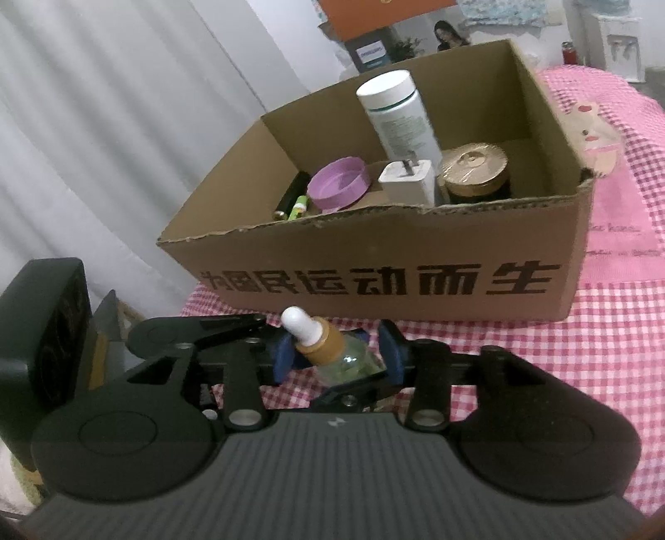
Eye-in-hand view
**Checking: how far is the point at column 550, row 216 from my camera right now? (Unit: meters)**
0.103 meters

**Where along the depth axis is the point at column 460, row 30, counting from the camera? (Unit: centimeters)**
87.0 centimeters

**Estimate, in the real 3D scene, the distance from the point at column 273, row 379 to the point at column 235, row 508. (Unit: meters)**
0.057 meters

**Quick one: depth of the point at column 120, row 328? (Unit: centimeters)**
66.1 centimeters

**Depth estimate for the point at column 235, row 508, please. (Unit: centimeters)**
3.5 centimeters

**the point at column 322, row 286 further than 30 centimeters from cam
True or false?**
false

